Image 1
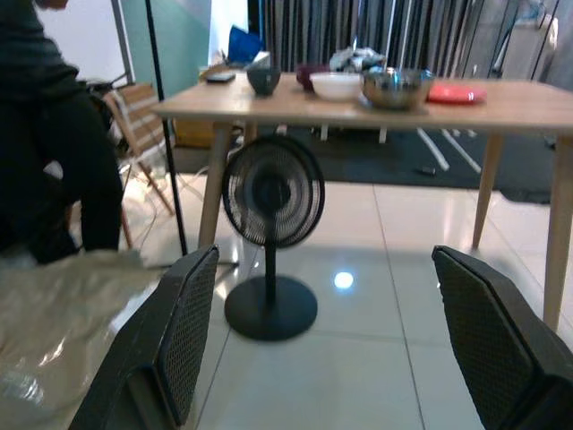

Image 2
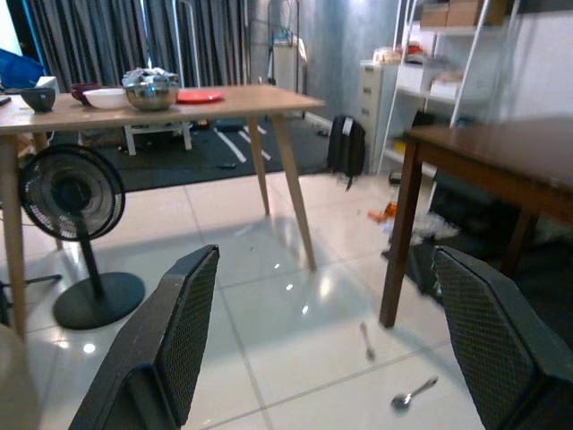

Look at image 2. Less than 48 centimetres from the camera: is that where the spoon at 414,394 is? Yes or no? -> no
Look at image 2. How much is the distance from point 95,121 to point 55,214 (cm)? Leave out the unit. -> 33.8
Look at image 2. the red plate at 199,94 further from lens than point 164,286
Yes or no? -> yes
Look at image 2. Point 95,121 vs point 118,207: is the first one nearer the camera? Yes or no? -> yes
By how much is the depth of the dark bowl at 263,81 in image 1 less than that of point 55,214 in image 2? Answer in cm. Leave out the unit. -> 19.7
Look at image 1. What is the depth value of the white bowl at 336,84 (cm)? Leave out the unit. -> 89.6
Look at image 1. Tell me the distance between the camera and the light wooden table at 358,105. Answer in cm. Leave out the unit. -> 85.2
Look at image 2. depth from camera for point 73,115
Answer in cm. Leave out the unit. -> 101.1
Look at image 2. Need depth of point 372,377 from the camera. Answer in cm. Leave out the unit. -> 103.4
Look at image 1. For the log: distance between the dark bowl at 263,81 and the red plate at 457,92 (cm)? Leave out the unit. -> 50.4
